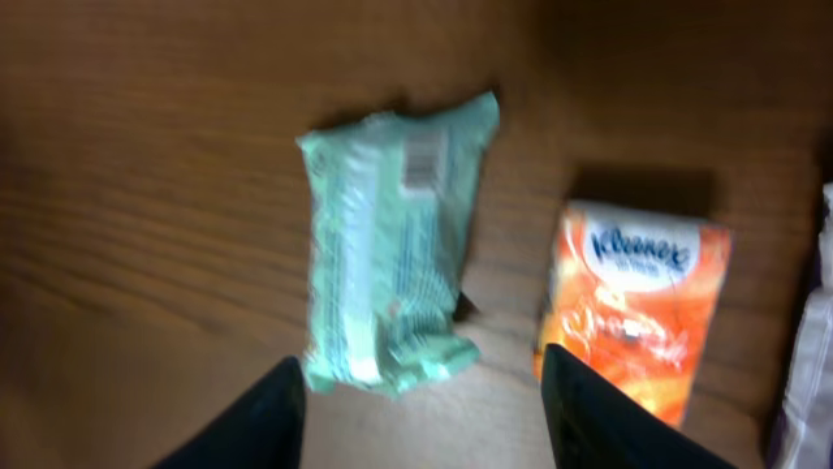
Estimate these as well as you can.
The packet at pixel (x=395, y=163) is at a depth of 14.6 cm.
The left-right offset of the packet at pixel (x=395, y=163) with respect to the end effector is 0.6 cm left.
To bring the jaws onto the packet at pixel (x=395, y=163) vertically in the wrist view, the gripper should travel 3.2 cm up.
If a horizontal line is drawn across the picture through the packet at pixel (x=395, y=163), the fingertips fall below it.
